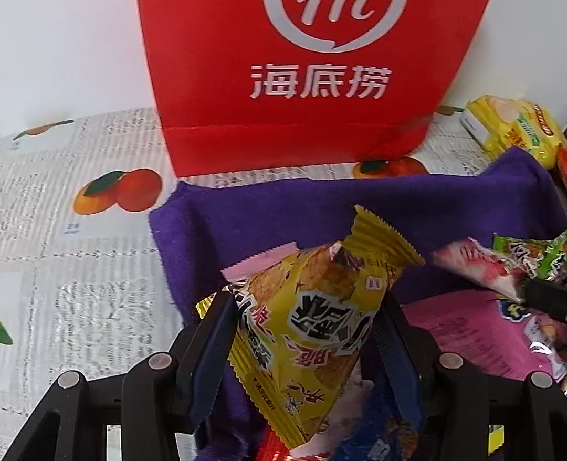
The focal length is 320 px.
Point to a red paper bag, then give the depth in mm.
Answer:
(325,9), 150 mm

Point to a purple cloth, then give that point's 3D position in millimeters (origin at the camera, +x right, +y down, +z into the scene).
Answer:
(415, 209), at (100, -16, 232)

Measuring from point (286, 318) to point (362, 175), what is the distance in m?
0.21

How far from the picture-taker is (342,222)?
0.732 feet

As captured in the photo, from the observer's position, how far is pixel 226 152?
24.2 cm

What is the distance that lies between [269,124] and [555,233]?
0.28m

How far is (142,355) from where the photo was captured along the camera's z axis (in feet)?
0.56

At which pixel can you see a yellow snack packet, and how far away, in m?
(310, 324), 0.088 m

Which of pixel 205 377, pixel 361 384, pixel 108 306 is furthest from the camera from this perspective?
pixel 108 306

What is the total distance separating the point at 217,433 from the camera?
5.21 inches

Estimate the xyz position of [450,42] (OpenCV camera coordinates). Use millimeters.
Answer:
(113, -129, 173)

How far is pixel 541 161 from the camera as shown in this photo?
0.898 feet

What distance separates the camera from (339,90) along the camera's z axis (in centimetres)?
20.3

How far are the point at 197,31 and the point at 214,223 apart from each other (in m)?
0.12

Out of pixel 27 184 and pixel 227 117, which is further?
pixel 27 184

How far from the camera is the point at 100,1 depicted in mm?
200

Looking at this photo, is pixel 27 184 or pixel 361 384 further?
pixel 27 184

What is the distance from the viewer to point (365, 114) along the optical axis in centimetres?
22.5

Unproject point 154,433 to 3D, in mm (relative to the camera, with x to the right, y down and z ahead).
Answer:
(-26, 41, 52)

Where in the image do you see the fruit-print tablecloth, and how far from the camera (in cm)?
(47, 272), 19.4 cm

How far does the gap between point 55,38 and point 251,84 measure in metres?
0.22
